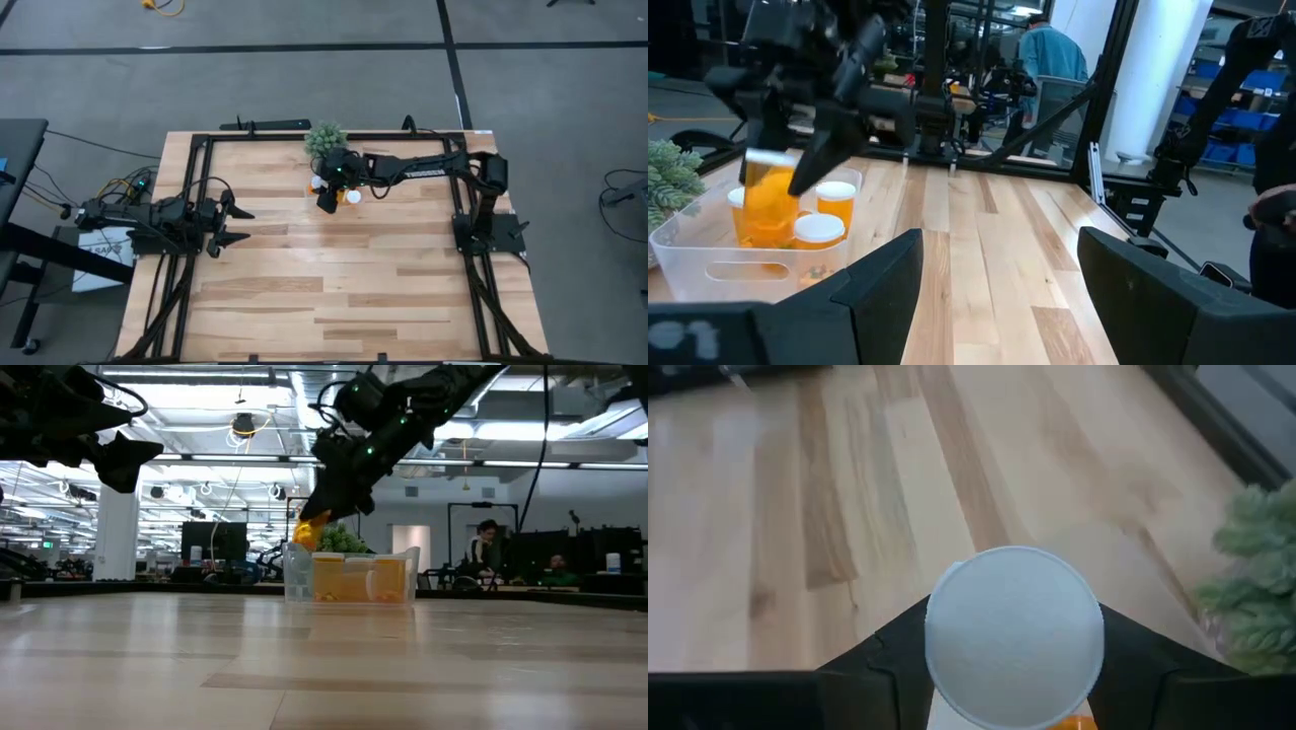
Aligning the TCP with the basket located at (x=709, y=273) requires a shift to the left.
